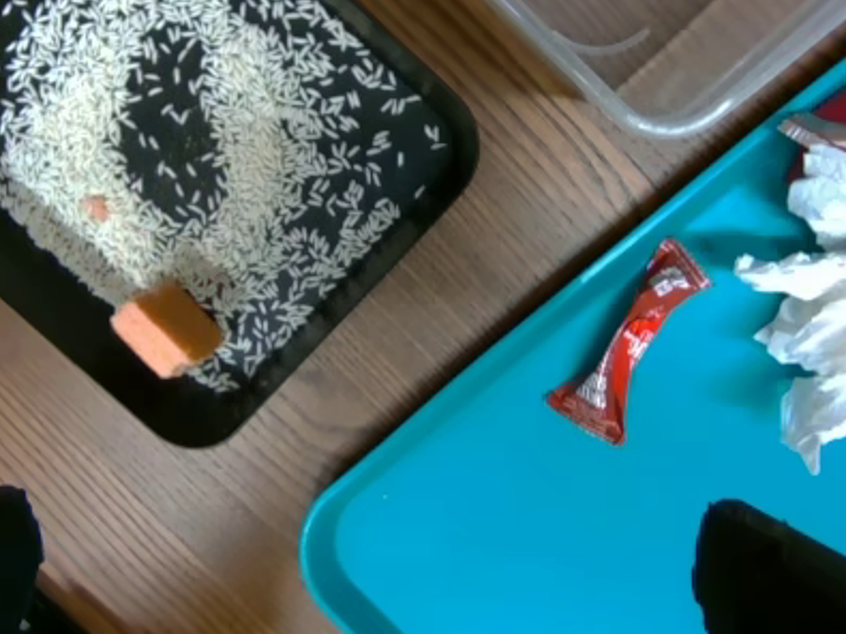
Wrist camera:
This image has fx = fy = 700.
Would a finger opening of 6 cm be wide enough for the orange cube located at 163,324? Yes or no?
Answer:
yes
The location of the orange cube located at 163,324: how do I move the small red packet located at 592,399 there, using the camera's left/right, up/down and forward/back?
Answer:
left 17.7 cm / up 3.1 cm / forward 0.1 cm
